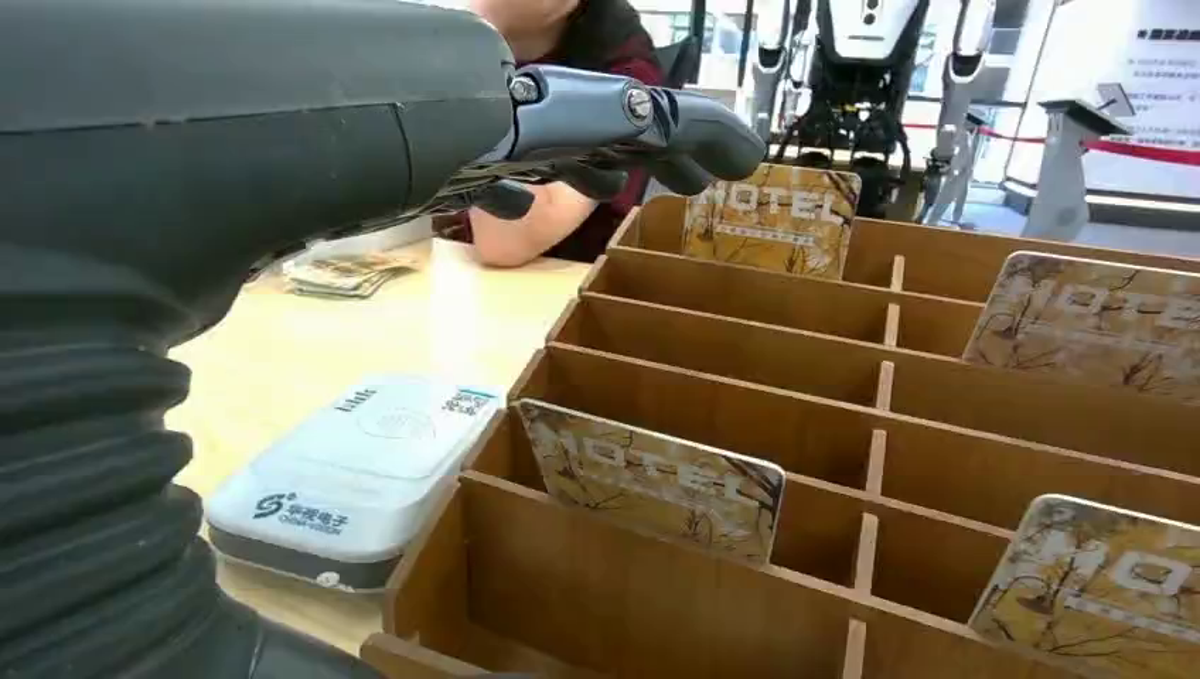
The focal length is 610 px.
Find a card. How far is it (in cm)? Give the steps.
Pixel: (769, 219)
Edge pixels: (762, 268), (778, 166)
Size in the image = sqrt((778 - 762)**2 + (268 - 166)**2) = 103 px
Physical size ~ 3.8 cm
Depth = focal length * physical size / size in the image = 610 * 3.8 / 103 = 22.5 cm
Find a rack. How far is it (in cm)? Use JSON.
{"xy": [797, 371], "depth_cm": 20.1}
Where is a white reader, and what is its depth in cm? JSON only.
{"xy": [319, 512], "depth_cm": 24.3}
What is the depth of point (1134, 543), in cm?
10.6
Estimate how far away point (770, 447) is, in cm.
18.2
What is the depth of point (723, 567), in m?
0.14
